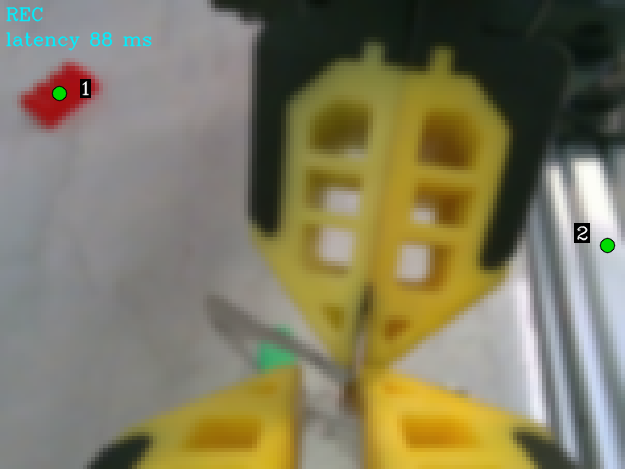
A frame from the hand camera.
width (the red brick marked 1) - 3.8 cm
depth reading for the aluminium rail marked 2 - 28.2 cm
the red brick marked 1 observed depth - 40.4 cm
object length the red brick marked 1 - 6.6 cm
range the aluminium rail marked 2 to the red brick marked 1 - 47.4 cm
